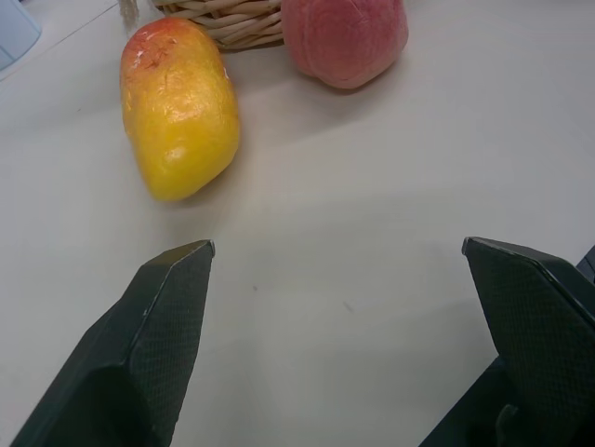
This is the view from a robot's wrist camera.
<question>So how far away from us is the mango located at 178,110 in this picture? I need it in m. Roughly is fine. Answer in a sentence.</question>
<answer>The estimated depth of the mango located at 178,110 from the camera is 0.15 m.</answer>
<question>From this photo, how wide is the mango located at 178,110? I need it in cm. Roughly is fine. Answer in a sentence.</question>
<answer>The width across the mango located at 178,110 works out to 5 cm.</answer>
